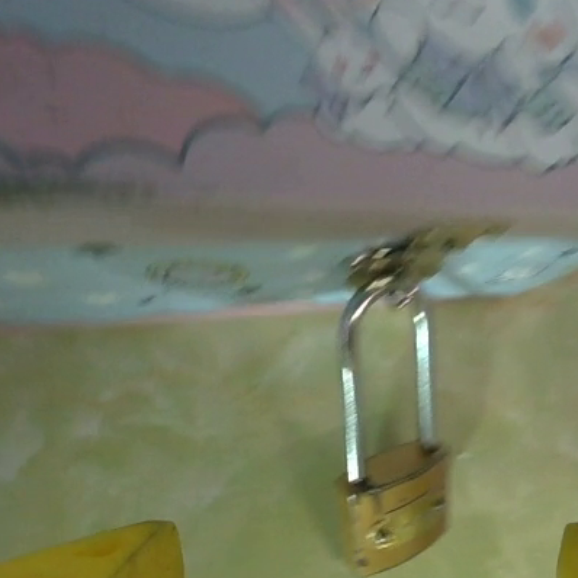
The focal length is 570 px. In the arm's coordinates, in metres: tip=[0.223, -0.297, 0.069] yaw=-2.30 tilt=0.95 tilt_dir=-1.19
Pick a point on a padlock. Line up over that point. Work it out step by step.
Padlock: pixel (394, 490)
Going straight down, the gripper lands at: (256, 515)
Offset right in the image ≈ 0.025 m
Offset up in the image ≈ 0.006 m
Image right, in the arm's axes = (cos(yaw), sin(yaw)) = (cos(-2.30), sin(-2.30)) = (-0.666, -0.746)
Image up, in the arm's axes = (-sin(yaw), cos(yaw)) = (0.746, -0.666)
Move = offset right × image right + offset up × image up = 0.025 × (-0.666, -0.746) + 0.006 × (0.746, -0.666) = (-0.012, -0.023) m
Target = tip + move = (0.223, -0.297) + (-0.012, -0.023) = (0.211, -0.320) m
Distance to move = √((-0.012)² + (-0.023)²) = 0.026 m
Lined up to begin with (within 0.02 m)? 0.026 ≥ 0.02, so no
